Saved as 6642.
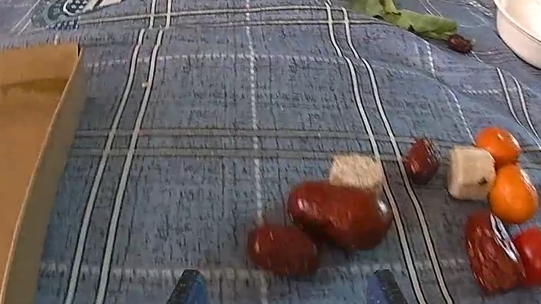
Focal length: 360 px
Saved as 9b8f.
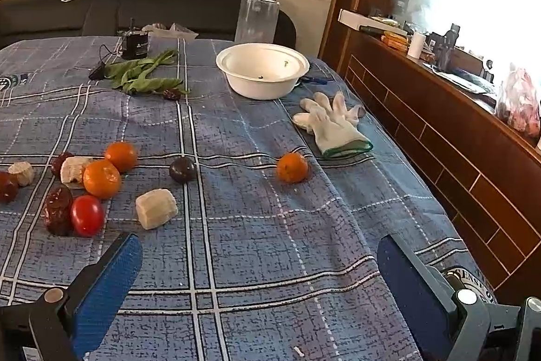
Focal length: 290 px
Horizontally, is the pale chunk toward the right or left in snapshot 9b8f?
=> Left
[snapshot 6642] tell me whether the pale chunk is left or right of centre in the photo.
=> Right
